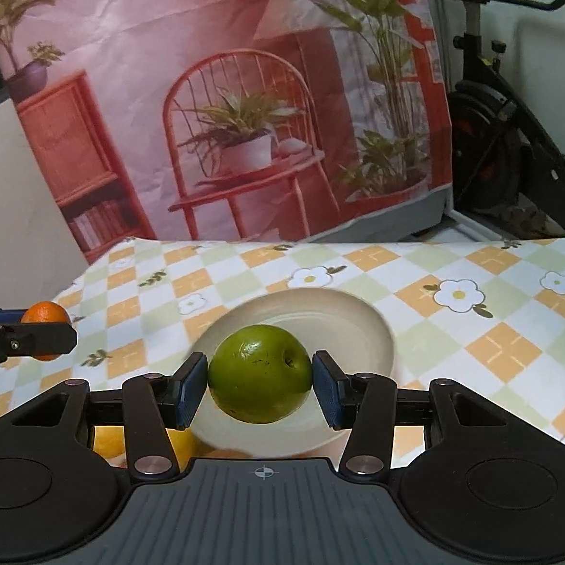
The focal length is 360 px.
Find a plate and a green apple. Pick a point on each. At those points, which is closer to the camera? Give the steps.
Plate: at (328, 320), depth ≈ 36.0 cm
Green apple: at (258, 376), depth ≈ 13.1 cm
Depths: 13.1 < 36.0
Closer: green apple
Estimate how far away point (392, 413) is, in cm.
7.6
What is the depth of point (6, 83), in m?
0.64
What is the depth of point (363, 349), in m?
0.32
